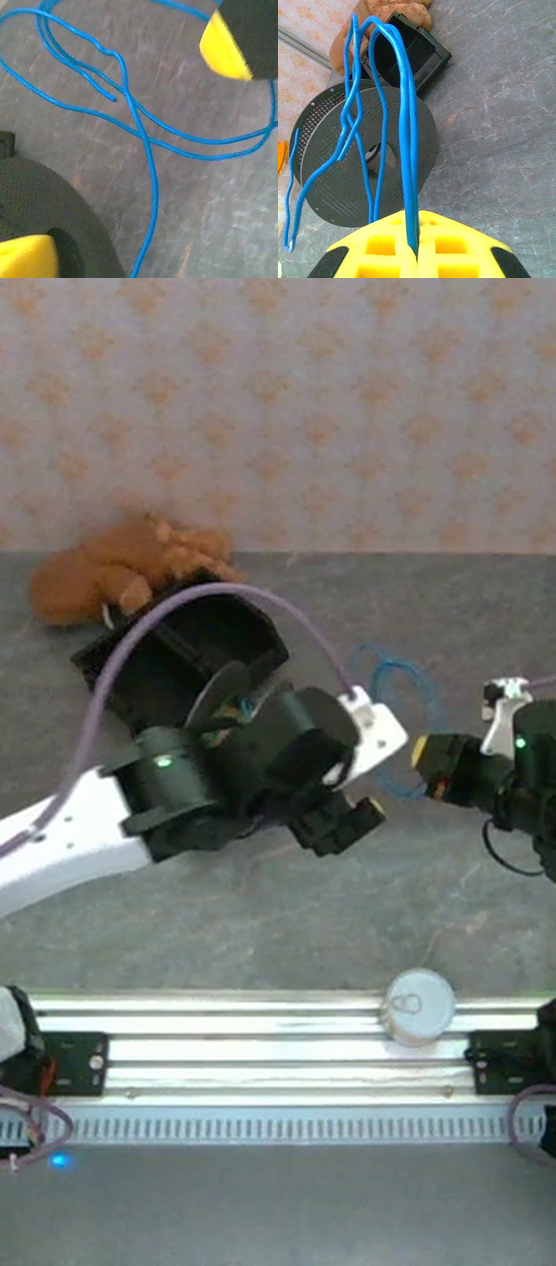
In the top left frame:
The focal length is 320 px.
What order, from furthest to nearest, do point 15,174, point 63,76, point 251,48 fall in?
point 63,76 > point 15,174 > point 251,48

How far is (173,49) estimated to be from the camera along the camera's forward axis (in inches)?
17.61

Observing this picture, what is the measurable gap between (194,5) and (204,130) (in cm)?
19.5

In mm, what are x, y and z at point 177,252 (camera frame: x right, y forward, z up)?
(44, 361, -127)

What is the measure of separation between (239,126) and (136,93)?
14.9cm

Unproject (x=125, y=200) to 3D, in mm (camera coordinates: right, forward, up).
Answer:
(-15, 402, -75)

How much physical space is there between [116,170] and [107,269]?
0.12 metres

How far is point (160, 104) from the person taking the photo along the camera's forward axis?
427 millimetres

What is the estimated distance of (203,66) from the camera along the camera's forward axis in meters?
0.42

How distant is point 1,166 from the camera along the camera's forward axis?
0.935ft

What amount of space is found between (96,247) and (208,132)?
0.601 ft

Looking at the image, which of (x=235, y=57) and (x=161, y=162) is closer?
(x=235, y=57)

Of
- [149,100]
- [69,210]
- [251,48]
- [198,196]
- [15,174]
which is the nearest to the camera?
[251,48]

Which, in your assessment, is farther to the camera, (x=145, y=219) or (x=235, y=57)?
(x=145, y=219)

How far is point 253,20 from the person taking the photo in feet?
0.42

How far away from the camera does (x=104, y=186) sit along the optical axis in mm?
418

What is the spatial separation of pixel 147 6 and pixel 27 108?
23.7 cm

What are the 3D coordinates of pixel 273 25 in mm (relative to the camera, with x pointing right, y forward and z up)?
(55, 125, 47)

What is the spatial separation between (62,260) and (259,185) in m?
0.22

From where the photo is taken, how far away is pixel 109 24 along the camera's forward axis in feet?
1.65

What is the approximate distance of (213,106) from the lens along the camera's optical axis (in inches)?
15.72

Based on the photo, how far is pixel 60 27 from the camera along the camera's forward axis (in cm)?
53.8

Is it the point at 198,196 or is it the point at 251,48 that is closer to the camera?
the point at 251,48
